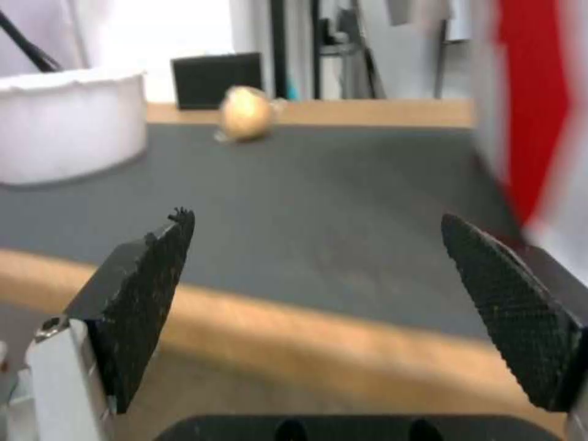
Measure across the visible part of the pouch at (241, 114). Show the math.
True size ≈ 9.3 cm
Edge pixels: (219, 111), (274, 120)
Size in the image = sqrt((274 - 219)^2 + (120 - 111)^2) = 56 px
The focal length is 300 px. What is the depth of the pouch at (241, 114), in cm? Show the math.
Distance from the camera = focal length * true size / size in the image = 300 * 9.3 / 56 = 49.8 cm
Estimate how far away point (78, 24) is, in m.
0.93
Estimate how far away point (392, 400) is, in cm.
17.6
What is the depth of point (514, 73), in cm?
19.4
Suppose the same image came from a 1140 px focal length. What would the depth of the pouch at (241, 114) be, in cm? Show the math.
Distance from the camera = focal length * true size / size in the image = 1140 * 9.3 / 56 = 189.3 cm
